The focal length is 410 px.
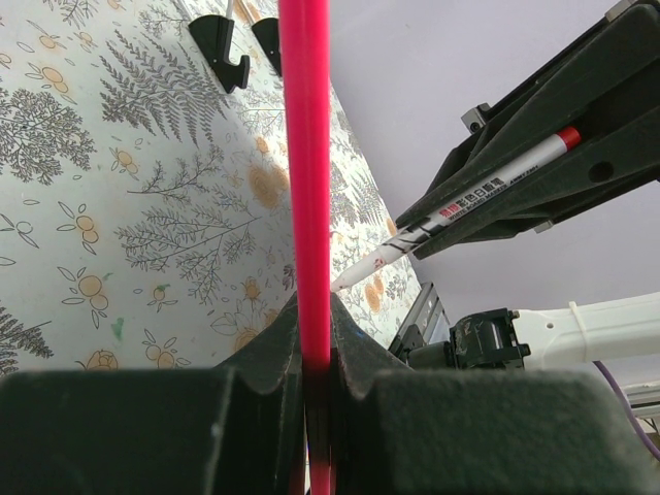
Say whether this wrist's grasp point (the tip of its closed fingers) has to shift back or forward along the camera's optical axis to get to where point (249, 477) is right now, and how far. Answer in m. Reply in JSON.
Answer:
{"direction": "back", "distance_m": 0.099}

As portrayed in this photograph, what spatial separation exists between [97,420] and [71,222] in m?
0.225

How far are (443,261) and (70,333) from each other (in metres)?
0.686

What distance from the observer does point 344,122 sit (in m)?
0.706

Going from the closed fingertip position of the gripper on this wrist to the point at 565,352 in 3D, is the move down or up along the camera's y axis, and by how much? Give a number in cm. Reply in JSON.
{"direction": "down", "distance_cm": 9.0}

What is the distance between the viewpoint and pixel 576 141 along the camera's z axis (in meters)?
0.173

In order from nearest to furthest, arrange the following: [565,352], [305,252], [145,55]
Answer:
[305,252] < [145,55] < [565,352]

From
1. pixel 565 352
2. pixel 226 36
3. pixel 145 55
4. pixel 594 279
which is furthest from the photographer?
pixel 594 279

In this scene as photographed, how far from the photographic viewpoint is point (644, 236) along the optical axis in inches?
25.48

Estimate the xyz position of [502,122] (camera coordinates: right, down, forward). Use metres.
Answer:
(0.093, -0.066, 0.206)

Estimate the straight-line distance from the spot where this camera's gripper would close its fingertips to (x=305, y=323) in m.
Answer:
0.070

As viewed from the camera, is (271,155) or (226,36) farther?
(271,155)

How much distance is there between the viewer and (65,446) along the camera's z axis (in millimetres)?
30

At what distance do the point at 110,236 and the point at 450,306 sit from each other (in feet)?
2.252

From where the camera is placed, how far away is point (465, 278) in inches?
30.45

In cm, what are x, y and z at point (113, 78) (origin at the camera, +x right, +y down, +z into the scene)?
(-14.6, -12.1, 28.2)

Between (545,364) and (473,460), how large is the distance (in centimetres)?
48.0

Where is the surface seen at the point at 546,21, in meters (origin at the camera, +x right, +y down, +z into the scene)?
(0.351, -0.361, 0.626)

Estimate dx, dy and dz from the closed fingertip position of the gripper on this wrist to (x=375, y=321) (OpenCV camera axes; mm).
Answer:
(70, 71, 369)

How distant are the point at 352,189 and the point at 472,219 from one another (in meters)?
0.448

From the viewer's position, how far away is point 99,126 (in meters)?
0.258

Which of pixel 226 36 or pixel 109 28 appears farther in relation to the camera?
pixel 226 36

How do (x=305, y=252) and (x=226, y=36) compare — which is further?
(x=226, y=36)

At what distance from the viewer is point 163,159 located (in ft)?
0.970

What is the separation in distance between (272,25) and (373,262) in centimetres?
44.6

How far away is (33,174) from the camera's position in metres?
0.210

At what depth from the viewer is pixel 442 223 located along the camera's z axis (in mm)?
181
